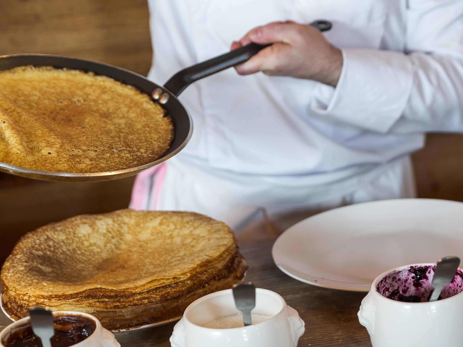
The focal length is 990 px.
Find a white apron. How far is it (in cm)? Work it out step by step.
Location: (265, 192)
Opposite edges: (131, 197), (413, 190)
Apparent span = √((413 − 131)² + (197 − 190)²) = 282 px
Real span ≈ 40.7 cm
Distance from the camera = focal length × real span ÷ apparent span = 990 × 40.7 ÷ 282 = 142.9 cm
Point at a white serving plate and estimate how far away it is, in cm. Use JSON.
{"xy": [391, 240], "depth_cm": 114.6}
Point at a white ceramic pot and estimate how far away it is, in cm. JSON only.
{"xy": [426, 327], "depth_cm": 86.5}
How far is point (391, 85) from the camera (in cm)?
127.9
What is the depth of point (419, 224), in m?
1.17
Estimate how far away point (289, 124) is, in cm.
137.5
